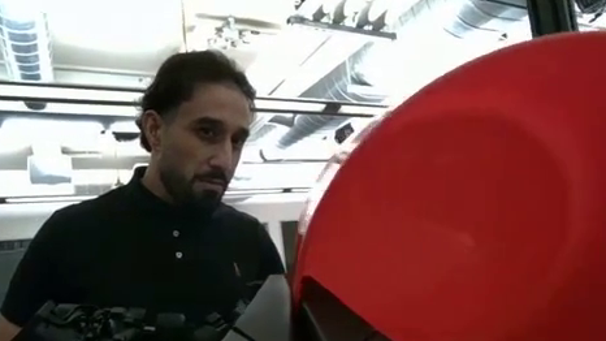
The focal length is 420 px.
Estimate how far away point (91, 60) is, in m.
3.462
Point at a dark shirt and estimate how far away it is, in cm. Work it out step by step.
Pixel: (124, 251)
Opposite edges: (26, 251), (272, 242)
Span in pixels = sqrt((272 - 26)^2 + (251 - 242)^2) = 246 px
Physical span ≈ 45.1 cm
Distance from the camera = focal length * physical span / span in pixels = 420 * 45.1 / 246 = 77.0 cm
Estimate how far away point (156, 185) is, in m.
0.786
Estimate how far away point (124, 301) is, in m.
0.692
